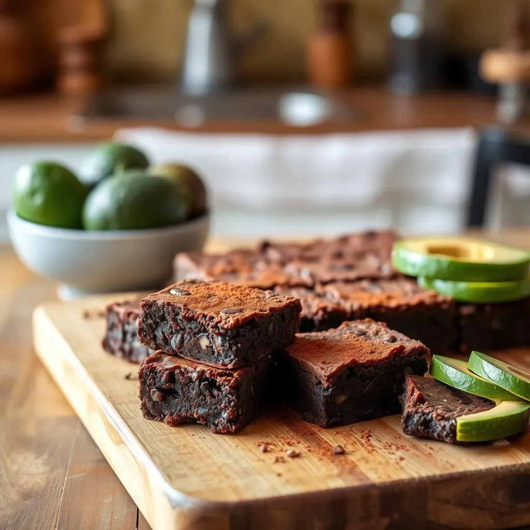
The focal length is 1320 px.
farther from camera (point (467, 395) vs the green avocado located at (134, 203)): green avocado located at (134, 203)
depth order point (126, 430) vs the white ceramic bowl located at (104, 255) - farther: white ceramic bowl located at (104, 255)
sensor-to-bowl of avocados located at (107, 220) distance (millimetres): 903
point (167, 383) depth (millimetres): 720
